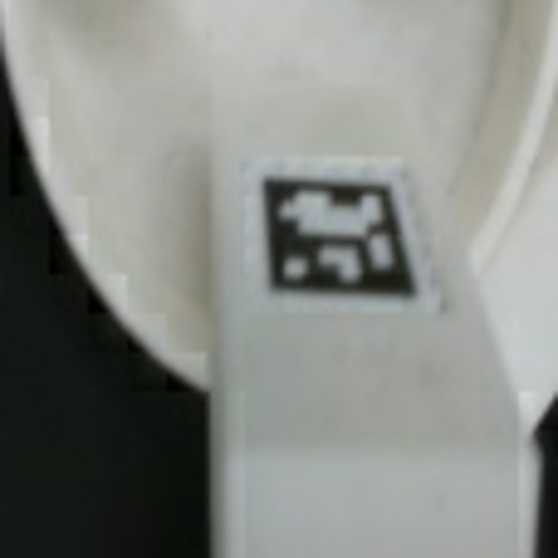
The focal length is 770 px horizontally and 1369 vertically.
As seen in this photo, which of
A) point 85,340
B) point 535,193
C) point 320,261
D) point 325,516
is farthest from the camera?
point 85,340

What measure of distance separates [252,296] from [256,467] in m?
0.02

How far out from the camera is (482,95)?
16.1 cm

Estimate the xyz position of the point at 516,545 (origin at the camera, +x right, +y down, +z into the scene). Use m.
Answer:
(0.027, 0.017, 0.087)

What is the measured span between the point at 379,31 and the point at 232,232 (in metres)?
0.06

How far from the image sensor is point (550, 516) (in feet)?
0.62

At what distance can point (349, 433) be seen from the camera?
87mm

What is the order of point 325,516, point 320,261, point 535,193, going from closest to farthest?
1. point 325,516
2. point 320,261
3. point 535,193

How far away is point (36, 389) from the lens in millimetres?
175

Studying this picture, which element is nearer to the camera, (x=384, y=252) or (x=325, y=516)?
(x=325, y=516)

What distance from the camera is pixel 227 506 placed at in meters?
0.09

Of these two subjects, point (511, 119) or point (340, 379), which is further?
point (511, 119)

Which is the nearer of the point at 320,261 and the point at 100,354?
the point at 320,261

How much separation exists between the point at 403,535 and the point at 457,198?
8.0 cm

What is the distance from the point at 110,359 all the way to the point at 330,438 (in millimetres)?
100

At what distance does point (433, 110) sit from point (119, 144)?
6.4 cm

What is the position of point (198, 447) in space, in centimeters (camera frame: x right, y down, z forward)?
(-1.9, 2.2, 18.0)

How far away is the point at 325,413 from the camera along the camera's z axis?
89mm

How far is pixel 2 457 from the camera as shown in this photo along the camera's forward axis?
0.582 ft

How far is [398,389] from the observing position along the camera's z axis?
0.09 meters

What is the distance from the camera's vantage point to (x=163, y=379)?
0.18 meters

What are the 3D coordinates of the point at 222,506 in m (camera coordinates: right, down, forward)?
(-0.006, 0.014, 0.086)

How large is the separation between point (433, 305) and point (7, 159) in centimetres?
10.4
